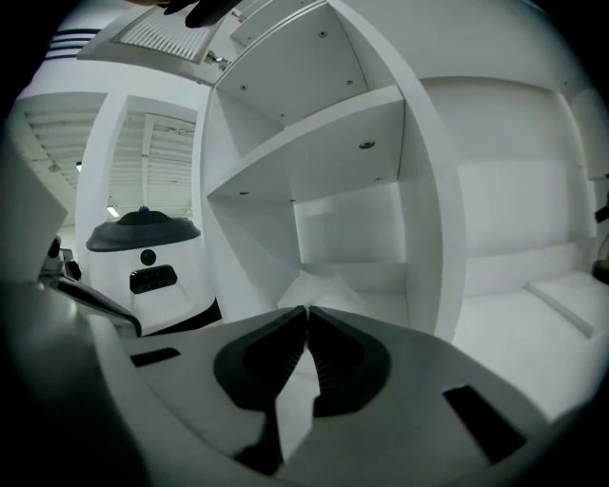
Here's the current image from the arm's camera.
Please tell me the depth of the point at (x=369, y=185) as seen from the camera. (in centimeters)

roughly 25.7 centimeters

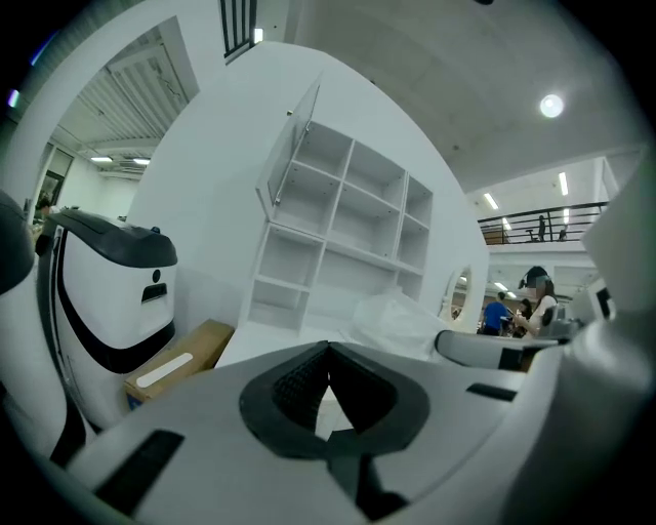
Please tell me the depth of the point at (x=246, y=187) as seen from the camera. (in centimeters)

roughly 88.7 centimeters

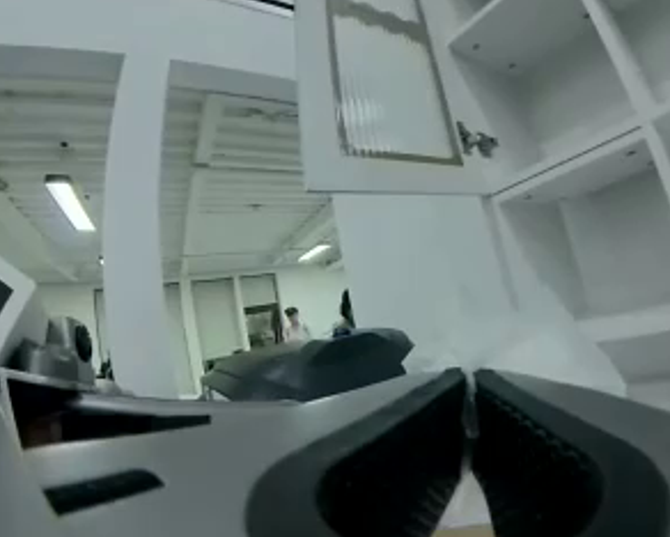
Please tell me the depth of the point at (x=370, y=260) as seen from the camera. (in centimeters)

roughly 151.3 centimeters

